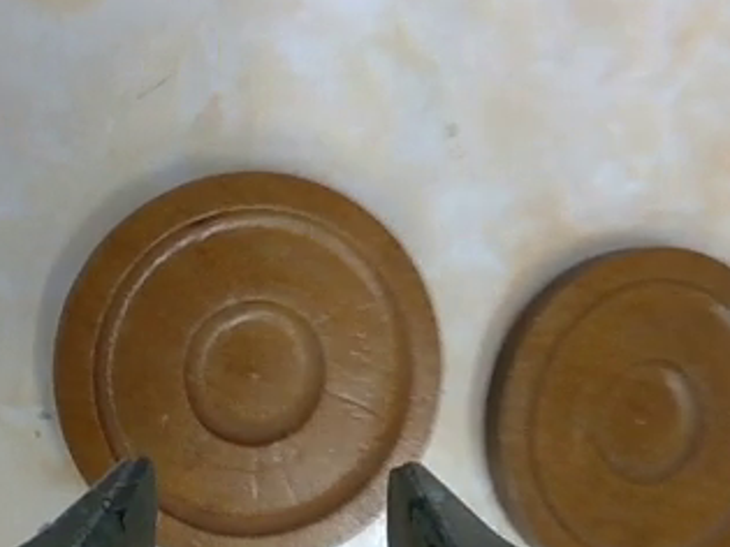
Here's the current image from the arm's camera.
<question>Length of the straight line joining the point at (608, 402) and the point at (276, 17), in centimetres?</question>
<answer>15.3</answer>
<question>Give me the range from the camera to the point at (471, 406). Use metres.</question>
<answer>0.280</answer>
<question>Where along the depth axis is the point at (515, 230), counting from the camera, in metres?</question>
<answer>0.286</answer>
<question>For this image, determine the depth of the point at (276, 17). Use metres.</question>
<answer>0.260</answer>
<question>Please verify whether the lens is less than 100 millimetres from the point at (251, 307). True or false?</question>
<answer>False</answer>
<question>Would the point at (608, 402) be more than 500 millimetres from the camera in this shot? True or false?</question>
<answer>False</answer>
